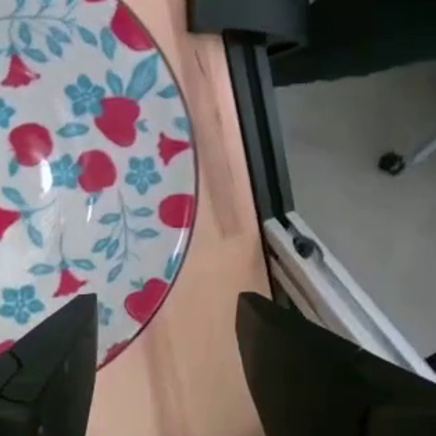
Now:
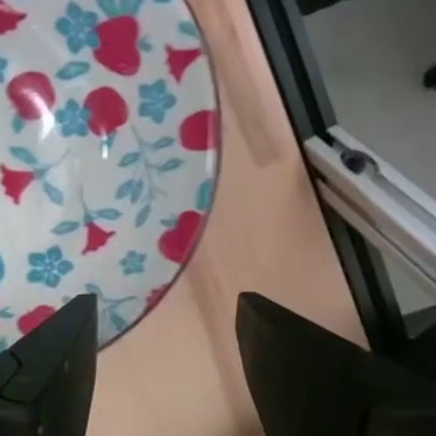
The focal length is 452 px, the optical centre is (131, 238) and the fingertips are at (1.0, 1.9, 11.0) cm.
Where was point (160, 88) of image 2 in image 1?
[148, 165]
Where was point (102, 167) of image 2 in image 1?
[83, 220]
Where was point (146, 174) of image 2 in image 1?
[123, 236]
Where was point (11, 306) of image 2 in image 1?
out of view
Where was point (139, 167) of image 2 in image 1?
[118, 228]
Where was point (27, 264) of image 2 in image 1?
[0, 298]
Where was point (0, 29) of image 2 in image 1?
[14, 83]
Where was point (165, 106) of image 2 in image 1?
[151, 181]
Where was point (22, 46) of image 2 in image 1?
[31, 101]
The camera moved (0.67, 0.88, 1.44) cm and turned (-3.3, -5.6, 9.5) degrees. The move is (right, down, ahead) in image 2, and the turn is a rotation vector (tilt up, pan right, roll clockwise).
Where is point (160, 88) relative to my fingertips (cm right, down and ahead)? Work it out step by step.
Same point in image 1: (148, 165)
Lens distortion: small
With the camera's turn undone = (148, 165) rotated by (3.3, 5.6, -9.5) degrees = (178, 132)
Parallax in y = 132 - 88 = 44 px
Pixels from centre = 132 - 238 = -106 px
Depth = (focal length * move down - pixels from centre * move ahead) / parallax = (452 * 0.88 - (-106) * 1.44) / 44 = (397.76 - (-152.64)) / 44 = 550.4 / 44 = 12.5 cm
Right of the camera = (x - centre x) * depth / focal length = (160 - 131) * 12.5 / 452 = 0.8 cm
Down from the camera = (y - centre y) * depth / focal length = (88 - 238) * 12.5 / 452 = -4.1 cm
From the fingertips = (right, down, depth) - fingertips = (0.8, -4.1, 12.5) - (1.0, 1.9, 11.0) = (-0.2, -6.0, 1.5) cm
Is that point where the fingertips would close? no
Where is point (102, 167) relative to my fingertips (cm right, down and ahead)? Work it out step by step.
Same point in image 1: (83, 220)
Lens distortion: small
With the camera's turn undone = (83, 220) rotated by (3.3, 5.6, -9.5) degrees = (123, 199)
Parallax in y = 199 - 167 = 32 px
Pixels from centre = 199 - 238 = -39 px
Depth = (focal length * move down - pixels from centre * move ahead) / parallax = (452 * 0.88 - (-39) * 1.44) / 32 = (397.76 - (-56.16)) / 32 = 453.92 / 32 = 14.2 cm
Right of the camera = (x - centre x) * depth / focal length = (102 - 131) * 14.2 / 452 = -0.9 cm
Down from the camera = (y - centre y) * depth / focal length = (167 - 238) * 14.2 / 452 = -2.2 cm
From the fingertips = (right, down, depth) - fingertips = (-0.9, -2.2, 14.2) - (1.0, 1.9, 11.0) = (-1.9, -4.1, 3.2) cm
Is that point where the fingertips would close? no
